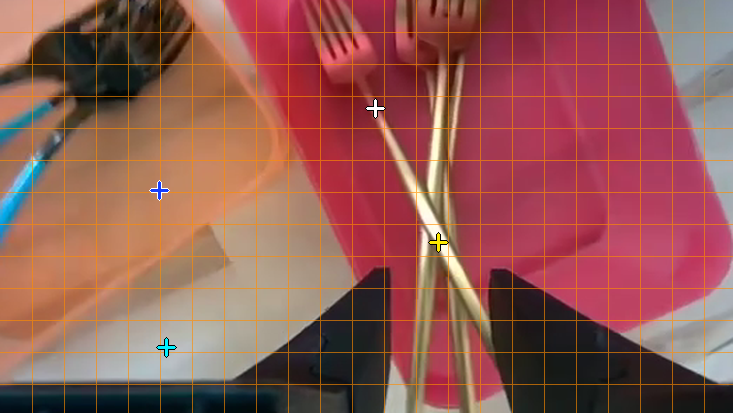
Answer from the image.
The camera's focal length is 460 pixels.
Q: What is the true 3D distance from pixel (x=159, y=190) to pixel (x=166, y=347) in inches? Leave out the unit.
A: 3.0
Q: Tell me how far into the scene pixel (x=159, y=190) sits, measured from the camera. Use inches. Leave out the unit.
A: 8.6
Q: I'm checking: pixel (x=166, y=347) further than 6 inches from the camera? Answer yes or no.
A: yes
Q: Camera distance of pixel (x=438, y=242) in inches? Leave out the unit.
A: 6.1
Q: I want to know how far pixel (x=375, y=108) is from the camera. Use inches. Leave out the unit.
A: 7.7
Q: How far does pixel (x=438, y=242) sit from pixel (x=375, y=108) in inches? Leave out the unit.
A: 2.8
